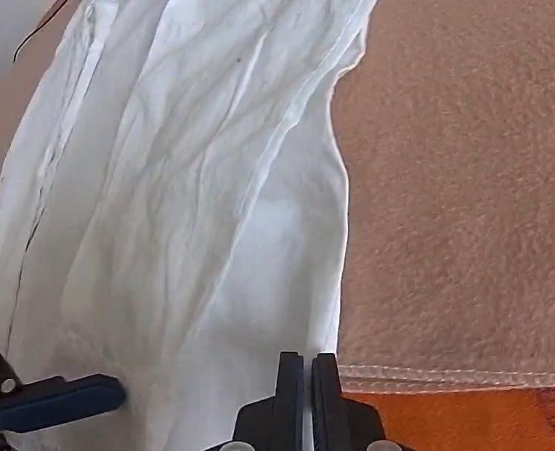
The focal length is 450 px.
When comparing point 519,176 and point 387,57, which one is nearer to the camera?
point 519,176

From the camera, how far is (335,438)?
0.273ft

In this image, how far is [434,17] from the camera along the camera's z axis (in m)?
0.17

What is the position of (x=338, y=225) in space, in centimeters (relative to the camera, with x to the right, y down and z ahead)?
(2.0, 0.0, 14.8)

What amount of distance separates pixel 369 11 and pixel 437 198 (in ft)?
0.32

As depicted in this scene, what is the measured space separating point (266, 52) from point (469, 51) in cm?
9.3

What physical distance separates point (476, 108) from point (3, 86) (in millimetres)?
767

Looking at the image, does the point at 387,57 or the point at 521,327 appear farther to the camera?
the point at 387,57

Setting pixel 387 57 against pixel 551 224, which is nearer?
pixel 551 224

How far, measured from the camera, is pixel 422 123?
0.16 metres

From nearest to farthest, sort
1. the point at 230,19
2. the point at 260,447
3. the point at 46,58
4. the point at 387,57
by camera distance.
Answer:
the point at 260,447 → the point at 387,57 → the point at 230,19 → the point at 46,58

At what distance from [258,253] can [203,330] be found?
1.38 inches

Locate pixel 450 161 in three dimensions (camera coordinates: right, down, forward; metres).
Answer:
(0.060, -0.023, 0.147)

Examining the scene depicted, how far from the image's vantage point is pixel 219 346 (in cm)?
15.5

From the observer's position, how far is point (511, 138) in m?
0.14

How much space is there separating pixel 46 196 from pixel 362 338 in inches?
10.21

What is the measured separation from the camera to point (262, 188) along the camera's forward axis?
0.548ft

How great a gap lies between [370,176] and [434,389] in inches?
3.15

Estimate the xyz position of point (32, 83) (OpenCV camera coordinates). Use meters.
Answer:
(-0.318, -0.186, 0.497)

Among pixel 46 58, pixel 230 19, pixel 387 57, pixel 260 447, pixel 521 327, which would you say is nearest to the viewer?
pixel 260 447

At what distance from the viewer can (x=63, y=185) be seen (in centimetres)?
28.7

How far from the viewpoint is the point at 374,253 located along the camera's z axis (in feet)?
0.49

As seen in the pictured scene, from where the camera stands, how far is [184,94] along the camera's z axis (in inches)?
8.87
